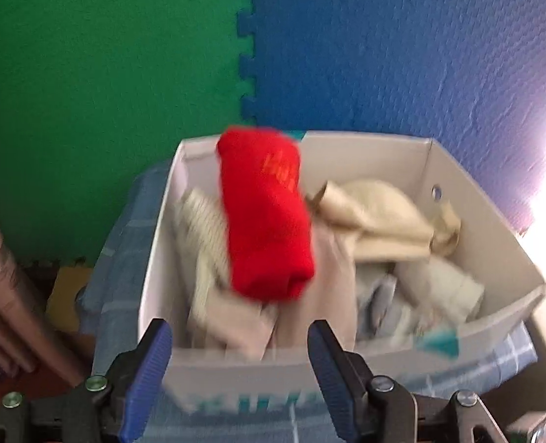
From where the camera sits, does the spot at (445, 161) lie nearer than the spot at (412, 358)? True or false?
False

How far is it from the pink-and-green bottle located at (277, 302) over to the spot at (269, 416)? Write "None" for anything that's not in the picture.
None

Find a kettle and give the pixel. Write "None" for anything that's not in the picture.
None

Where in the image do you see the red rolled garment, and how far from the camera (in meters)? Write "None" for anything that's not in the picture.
(268, 213), 0.175m

